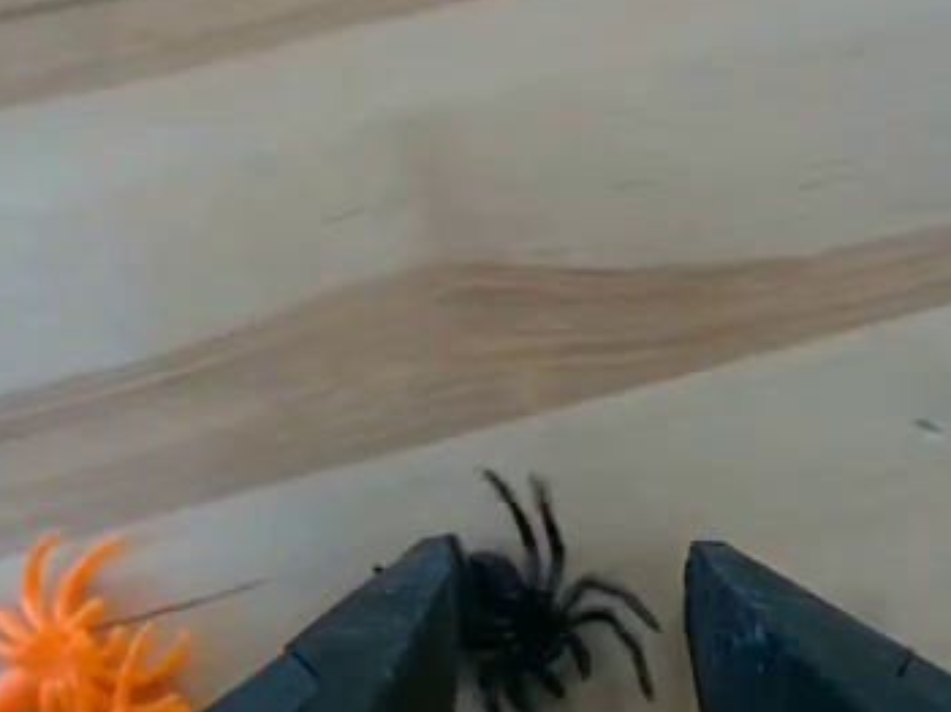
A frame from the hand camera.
- When pixel columns are numbered from the right, which object has the smaller column index, the tiny black plastic spider near (523,618) or the orange spider near (50,648)?
- the tiny black plastic spider
- Coming at the tiny black plastic spider near (523,618) from the same side as the orange spider near (50,648): is that the left or right in the camera image?
- left
